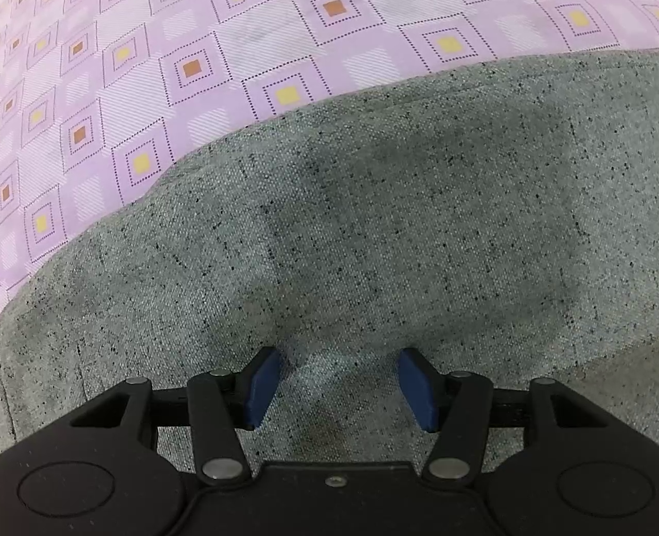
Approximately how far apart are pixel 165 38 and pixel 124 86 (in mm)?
40

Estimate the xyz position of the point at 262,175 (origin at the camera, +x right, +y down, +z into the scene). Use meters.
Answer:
(-0.026, -0.036, 0.145)

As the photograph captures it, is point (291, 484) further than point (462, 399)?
No

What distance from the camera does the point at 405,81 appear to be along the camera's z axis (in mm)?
144

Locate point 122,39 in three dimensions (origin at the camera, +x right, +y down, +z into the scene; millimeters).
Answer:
(-143, -157, 201)

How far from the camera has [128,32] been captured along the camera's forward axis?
0.20 meters

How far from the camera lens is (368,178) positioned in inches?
5.62

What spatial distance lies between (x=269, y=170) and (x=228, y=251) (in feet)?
0.12

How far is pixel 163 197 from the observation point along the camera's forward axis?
15.1 centimetres

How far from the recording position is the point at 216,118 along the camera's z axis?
182 mm

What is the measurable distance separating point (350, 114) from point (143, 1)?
20.3cm

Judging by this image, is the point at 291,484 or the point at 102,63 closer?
the point at 291,484

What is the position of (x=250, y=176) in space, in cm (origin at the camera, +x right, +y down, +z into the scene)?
(-3.1, -3.6, 14.5)

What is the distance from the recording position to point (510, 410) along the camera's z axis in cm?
8.8

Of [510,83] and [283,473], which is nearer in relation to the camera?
[283,473]

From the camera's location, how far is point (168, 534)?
44 mm

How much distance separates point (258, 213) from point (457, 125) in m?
0.09

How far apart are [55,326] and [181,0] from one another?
21.6cm

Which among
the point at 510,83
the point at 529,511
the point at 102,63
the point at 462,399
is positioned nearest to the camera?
the point at 529,511

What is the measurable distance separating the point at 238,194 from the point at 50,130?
0.18m

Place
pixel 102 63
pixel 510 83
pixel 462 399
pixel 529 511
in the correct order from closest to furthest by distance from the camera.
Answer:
pixel 529 511 → pixel 462 399 → pixel 510 83 → pixel 102 63

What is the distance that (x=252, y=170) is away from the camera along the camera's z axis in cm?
14.5

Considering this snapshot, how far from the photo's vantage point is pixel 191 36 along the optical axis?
190mm
